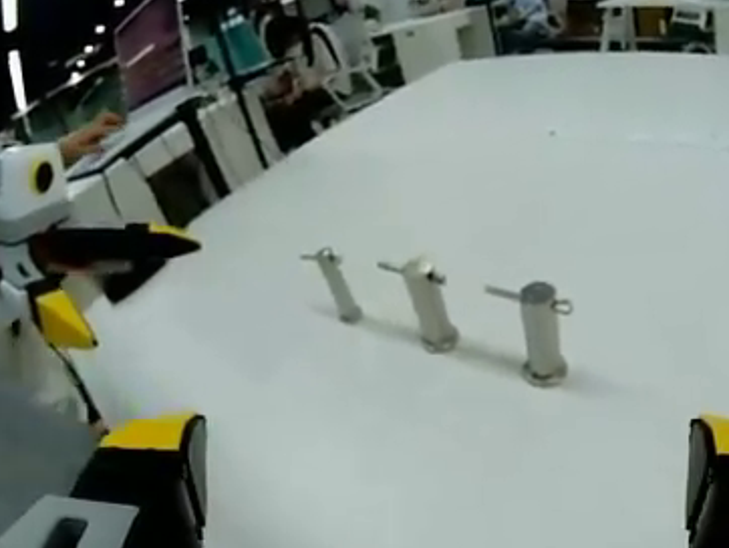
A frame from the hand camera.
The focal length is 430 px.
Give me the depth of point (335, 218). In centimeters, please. 49.6
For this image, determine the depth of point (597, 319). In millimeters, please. 252
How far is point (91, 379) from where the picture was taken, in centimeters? 38.9
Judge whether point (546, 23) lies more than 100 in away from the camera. Yes.
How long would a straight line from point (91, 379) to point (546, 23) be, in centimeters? 460.4
